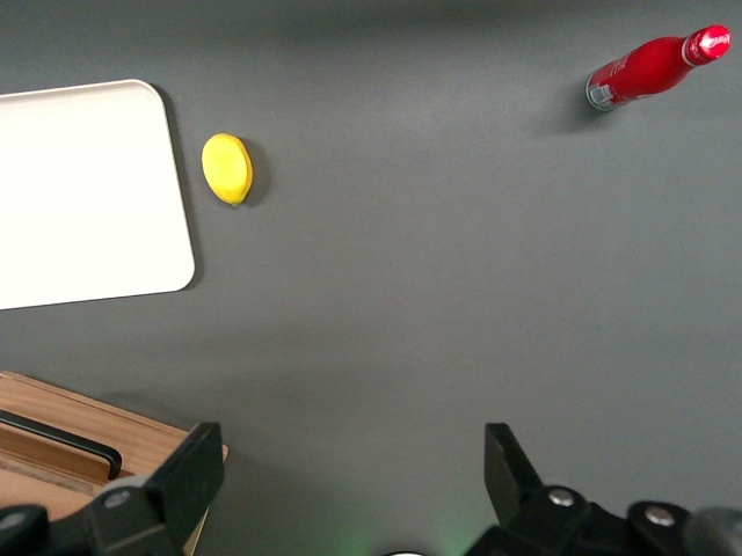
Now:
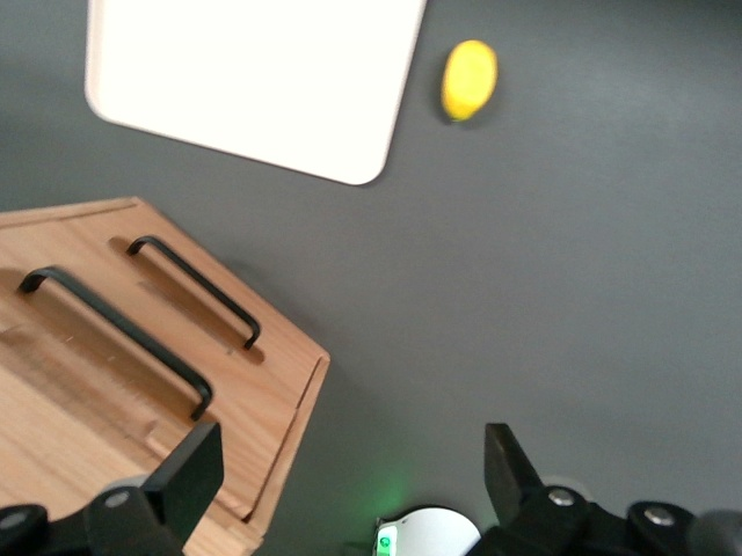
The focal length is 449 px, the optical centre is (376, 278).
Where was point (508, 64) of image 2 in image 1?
[261, 140]
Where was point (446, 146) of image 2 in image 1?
[242, 227]
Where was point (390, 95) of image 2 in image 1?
[175, 204]
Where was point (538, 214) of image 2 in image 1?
[349, 253]
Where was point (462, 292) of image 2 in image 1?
[316, 346]
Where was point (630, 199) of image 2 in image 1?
[422, 209]
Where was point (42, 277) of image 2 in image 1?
out of view
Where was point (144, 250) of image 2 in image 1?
out of view
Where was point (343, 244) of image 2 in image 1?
[195, 344]
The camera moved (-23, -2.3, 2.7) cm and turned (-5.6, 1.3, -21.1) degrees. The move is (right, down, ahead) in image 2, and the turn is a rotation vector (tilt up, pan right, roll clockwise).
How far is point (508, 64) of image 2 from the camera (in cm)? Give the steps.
In image 1: (261, 140)
Lens distortion: small
Corrected for the turn = (261, 140) rotated by (5.6, -1.3, 21.1) degrees = (314, 54)
Shift in x = 314 − 508 = -194 px
Pixels from centre = 314 − 376 = -62 px
Depth = (focal length × move right − pixels from centre × move ahead) ÷ shift = (449 × (-23) − (-62) × 2.7) ÷ (-194) = (-10327 − (-167.4)) ÷ (-194) = -10159.6 ÷ (-194) = 52.4 cm
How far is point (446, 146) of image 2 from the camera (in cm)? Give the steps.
In image 1: (242, 227)
Lens distortion: small
Corrected for the turn = (242, 227) rotated by (5.6, -1.3, 21.1) degrees = (264, 134)
Shift in x = 264 − 446 = -182 px
Pixels from centre = 264 − 376 = -112 px
Depth = (focal length × move right − pixels from centre × move ahead) ÷ shift = (449 × (-23) − (-112) × 2.7) ÷ (-182) = (-10327 − (-302.4)) ÷ (-182) = -10024.6 ÷ (-182) = 55.1 cm
